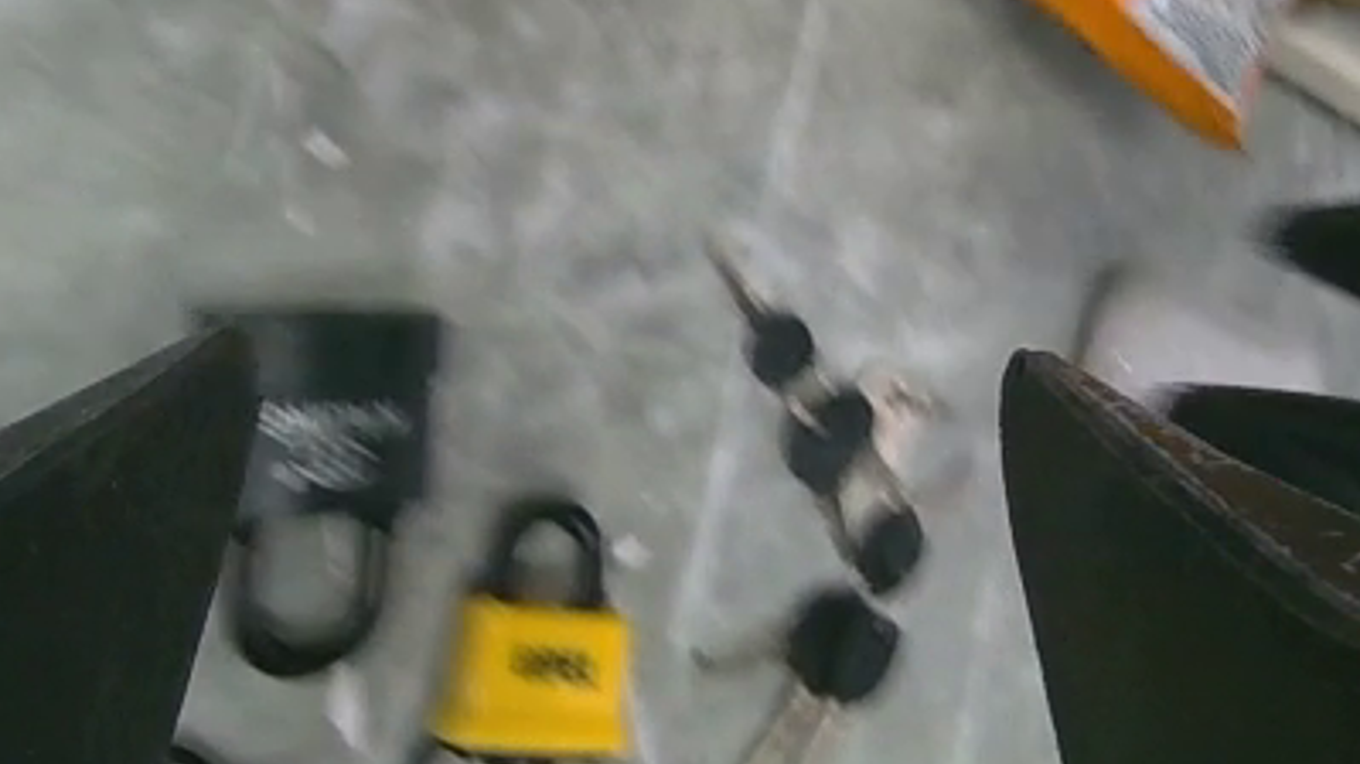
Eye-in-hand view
Always grabbing the rightmost remaining item in view, which of the key seen at 843,646 or the yellow padlock gets picked second? The yellow padlock
Suppose the yellow padlock was accidentally set down in the key seen at 843,646's spot. To return it, should it go left or right in this view? Left
